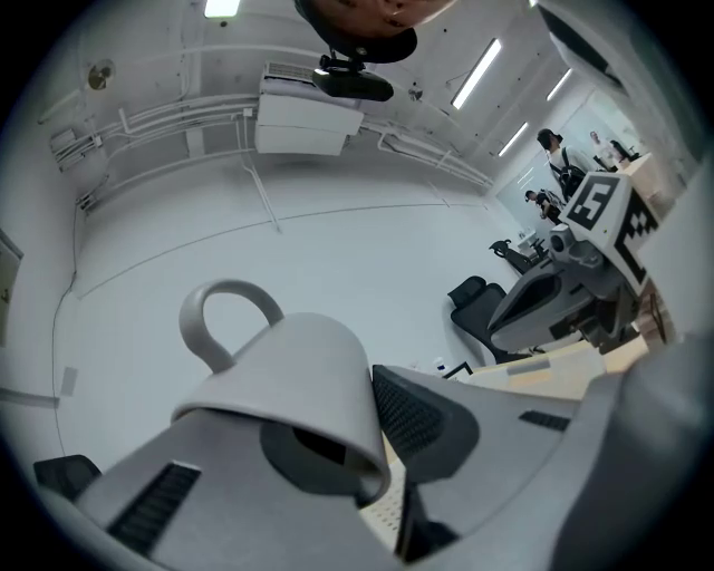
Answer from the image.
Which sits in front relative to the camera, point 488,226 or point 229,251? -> Point 229,251
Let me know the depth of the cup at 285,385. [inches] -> 2.4 inches
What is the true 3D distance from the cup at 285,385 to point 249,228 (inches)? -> 48.8 inches
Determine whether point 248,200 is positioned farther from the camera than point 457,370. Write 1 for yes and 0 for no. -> 1
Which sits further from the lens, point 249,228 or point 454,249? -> Point 454,249
